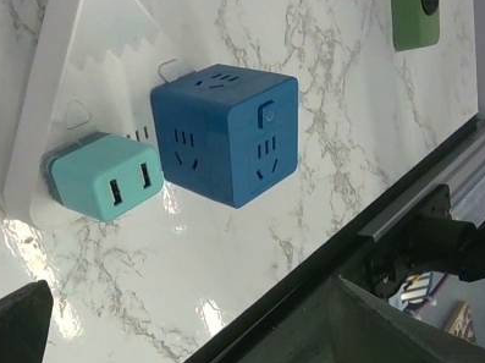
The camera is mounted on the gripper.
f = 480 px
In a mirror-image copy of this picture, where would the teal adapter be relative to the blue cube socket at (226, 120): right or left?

Right

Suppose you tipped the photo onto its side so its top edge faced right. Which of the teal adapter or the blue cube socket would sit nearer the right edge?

The blue cube socket

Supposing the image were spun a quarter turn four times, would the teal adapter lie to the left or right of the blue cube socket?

Left

